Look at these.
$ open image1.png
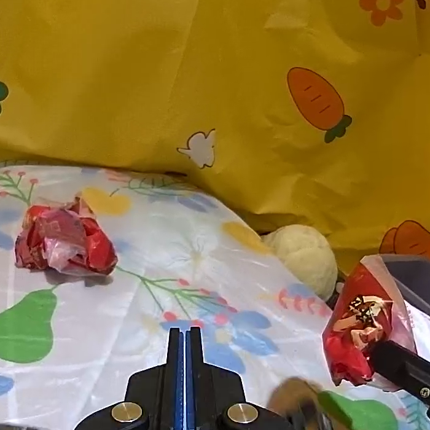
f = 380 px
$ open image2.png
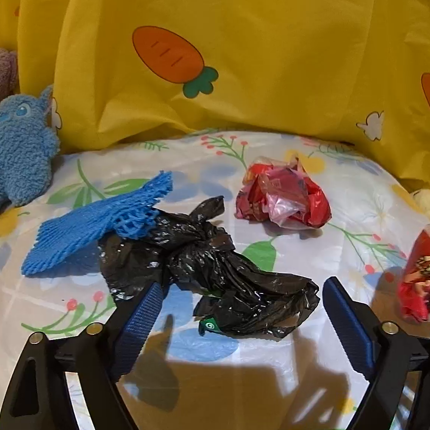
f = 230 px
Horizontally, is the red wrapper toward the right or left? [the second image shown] right
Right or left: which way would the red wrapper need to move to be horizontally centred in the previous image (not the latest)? right
